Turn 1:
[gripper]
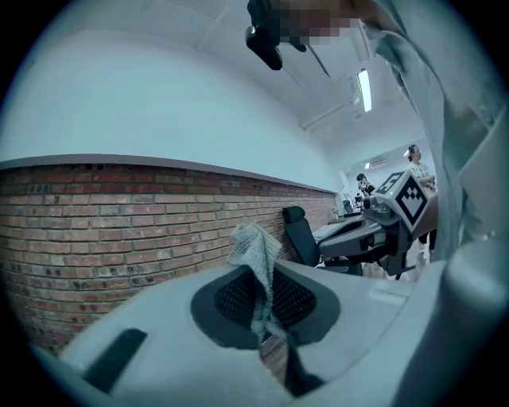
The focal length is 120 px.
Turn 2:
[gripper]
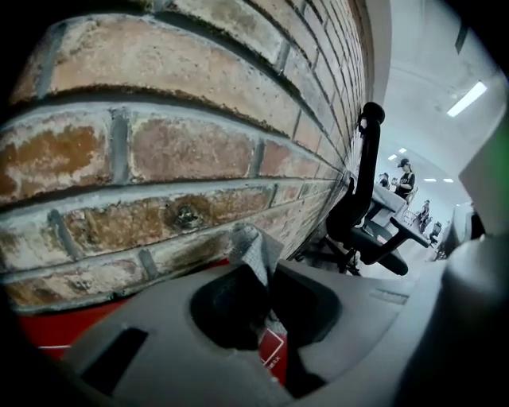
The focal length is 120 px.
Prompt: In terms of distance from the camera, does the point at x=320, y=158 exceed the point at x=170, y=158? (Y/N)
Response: Y

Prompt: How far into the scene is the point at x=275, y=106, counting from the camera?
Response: 11.0 centimeters

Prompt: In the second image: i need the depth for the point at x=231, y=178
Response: 11.9 centimeters

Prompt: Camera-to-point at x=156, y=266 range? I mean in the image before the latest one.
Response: 46.5 centimeters

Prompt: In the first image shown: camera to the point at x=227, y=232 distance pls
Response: 78.8 centimeters

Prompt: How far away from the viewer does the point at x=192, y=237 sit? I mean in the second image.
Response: 11.9 centimeters

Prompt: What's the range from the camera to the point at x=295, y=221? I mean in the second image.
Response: 38.8 centimeters

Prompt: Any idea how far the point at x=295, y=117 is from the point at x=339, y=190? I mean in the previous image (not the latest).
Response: 231.9 centimeters

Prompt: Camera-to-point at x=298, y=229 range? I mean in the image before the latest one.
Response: 114.1 centimeters

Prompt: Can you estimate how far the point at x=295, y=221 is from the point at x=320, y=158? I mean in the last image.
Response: 21.1 centimeters

